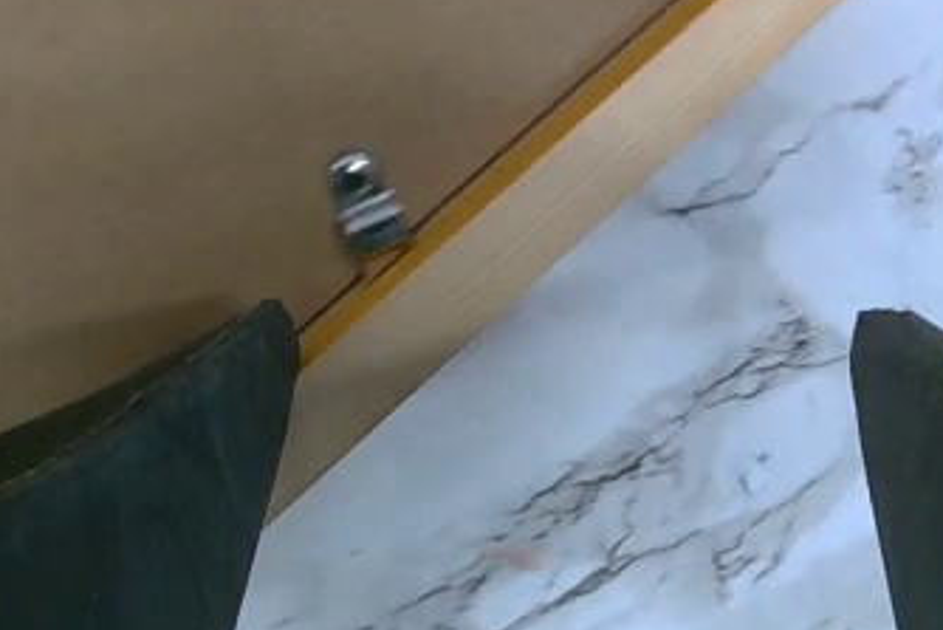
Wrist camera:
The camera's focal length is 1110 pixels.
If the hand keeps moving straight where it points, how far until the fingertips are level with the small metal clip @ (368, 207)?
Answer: 20 millimeters.
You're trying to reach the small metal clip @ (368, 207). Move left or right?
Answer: Left.
